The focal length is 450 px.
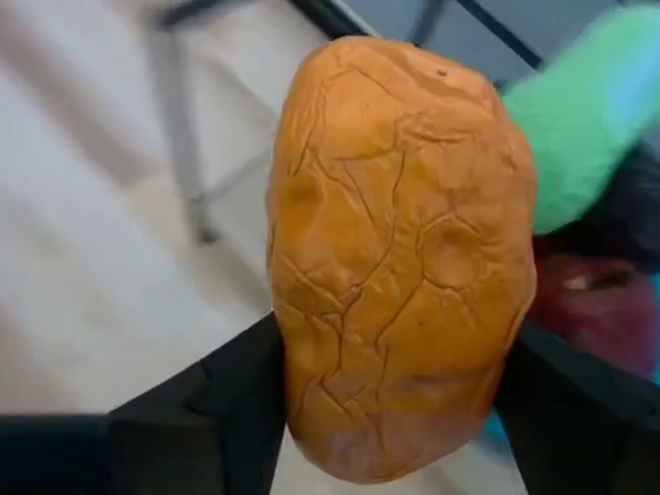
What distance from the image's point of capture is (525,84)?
0.655ft

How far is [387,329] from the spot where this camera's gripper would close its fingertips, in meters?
0.031

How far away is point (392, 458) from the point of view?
0.089m

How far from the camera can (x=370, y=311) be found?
78 millimetres

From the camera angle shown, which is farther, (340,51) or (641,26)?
(641,26)

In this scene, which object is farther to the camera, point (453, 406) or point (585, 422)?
point (453, 406)

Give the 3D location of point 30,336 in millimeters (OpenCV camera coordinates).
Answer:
(-177, 52, 268)

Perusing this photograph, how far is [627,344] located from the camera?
16.0cm

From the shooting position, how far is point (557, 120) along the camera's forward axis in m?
0.186

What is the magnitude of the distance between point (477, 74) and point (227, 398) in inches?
2.85

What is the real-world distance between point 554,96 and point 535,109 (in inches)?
0.40

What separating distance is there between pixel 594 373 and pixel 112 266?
0.289 meters

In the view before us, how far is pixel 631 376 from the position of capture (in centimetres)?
6.8

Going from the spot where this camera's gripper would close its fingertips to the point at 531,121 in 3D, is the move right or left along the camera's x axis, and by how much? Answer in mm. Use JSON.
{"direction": "right", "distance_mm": 72}

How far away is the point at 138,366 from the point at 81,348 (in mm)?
35

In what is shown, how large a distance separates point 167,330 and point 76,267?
0.071m

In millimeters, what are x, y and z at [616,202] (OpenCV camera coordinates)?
(137, -21, 205)

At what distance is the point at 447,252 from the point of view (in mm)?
77

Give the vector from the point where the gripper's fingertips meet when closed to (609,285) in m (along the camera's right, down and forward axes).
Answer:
(0.095, -0.004, 0.061)

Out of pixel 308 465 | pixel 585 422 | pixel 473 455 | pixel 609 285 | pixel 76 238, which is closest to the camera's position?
pixel 585 422

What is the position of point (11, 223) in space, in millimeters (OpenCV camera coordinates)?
(-204, -15, 292)

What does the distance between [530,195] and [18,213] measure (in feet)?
1.051

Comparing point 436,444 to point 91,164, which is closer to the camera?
point 436,444

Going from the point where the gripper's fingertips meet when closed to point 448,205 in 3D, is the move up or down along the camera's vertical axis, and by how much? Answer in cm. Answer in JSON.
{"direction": "up", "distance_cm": 2.6}

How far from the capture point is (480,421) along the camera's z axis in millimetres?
90

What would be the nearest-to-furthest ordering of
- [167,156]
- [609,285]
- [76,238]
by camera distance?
1. [609,285]
2. [76,238]
3. [167,156]

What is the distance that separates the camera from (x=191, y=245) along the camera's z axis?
307 millimetres
